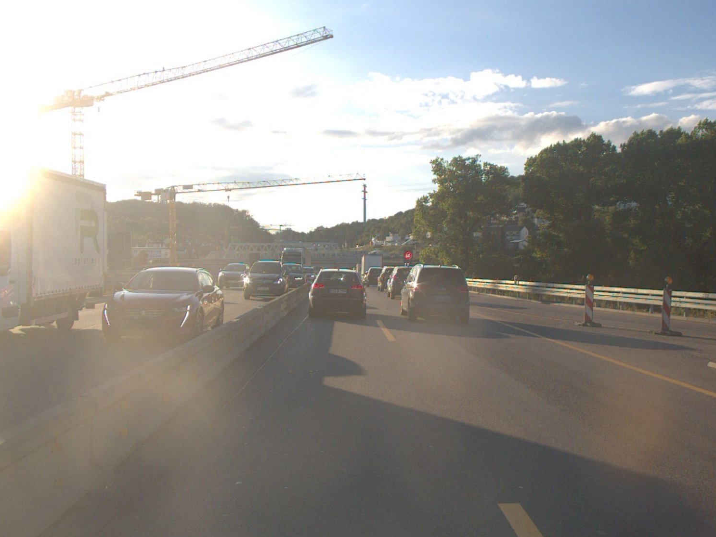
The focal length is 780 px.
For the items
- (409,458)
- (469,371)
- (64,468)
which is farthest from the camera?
(469,371)

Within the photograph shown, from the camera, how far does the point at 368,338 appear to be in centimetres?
1649

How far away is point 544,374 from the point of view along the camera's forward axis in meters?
11.3

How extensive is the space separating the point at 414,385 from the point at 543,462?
4051mm

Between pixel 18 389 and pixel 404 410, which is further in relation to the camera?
pixel 18 389

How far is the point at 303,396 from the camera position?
362 inches

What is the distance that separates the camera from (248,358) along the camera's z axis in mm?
12772

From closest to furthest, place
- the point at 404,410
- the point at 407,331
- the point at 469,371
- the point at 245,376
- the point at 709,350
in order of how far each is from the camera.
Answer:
the point at 404,410
the point at 245,376
the point at 469,371
the point at 709,350
the point at 407,331

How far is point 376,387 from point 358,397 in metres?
0.89

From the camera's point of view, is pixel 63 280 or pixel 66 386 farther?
pixel 63 280

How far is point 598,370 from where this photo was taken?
39.3ft

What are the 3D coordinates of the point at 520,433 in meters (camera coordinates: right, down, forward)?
(1.52, 1.47, 7.26)

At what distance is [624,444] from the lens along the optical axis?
6.87m

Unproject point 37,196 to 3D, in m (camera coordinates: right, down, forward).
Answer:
(-6.37, -1.36, 15.45)

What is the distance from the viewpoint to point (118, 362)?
1209cm

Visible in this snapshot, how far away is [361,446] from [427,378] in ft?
13.9

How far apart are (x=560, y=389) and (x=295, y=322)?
11.7 m

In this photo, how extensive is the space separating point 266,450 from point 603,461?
274cm

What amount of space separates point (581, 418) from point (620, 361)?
18.5 ft

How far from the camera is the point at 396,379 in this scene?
10580mm

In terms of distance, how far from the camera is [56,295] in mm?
16026

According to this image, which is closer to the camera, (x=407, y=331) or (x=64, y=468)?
(x=64, y=468)

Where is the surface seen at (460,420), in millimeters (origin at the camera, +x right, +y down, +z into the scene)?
(1029, 1459, 7818)
